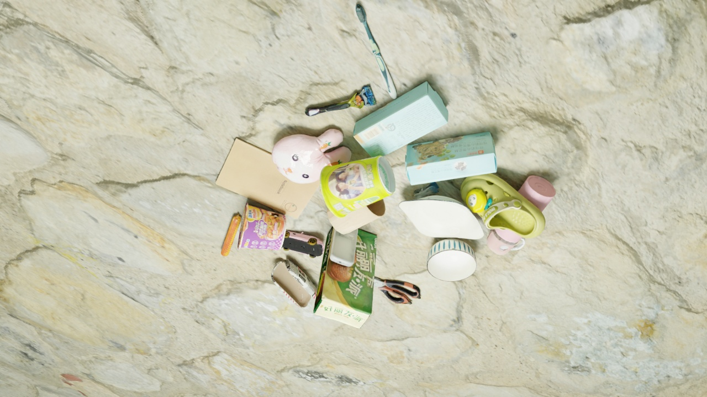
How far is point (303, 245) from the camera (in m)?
1.229
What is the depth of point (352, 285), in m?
1.115
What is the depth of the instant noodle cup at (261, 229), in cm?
118.1
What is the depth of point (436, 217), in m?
1.097
